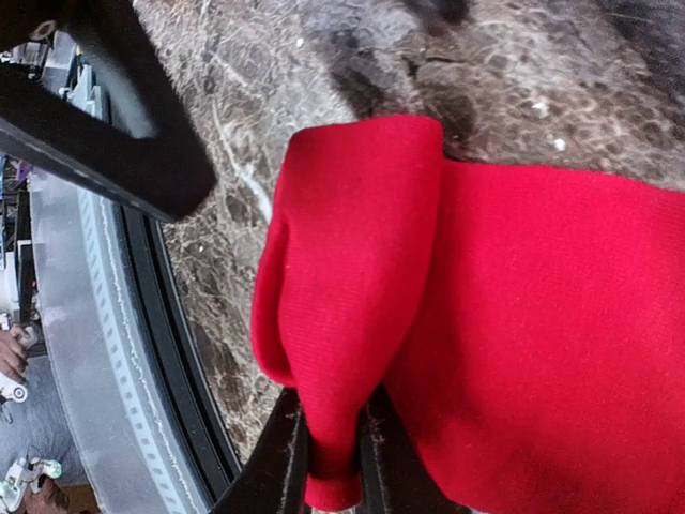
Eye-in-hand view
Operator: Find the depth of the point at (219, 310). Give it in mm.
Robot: roughly 134 millimeters
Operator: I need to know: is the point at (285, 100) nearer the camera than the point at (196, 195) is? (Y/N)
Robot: N
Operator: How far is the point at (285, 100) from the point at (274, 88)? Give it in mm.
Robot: roughly 7 millimeters
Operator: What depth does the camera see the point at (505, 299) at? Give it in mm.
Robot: roughly 65 millimeters
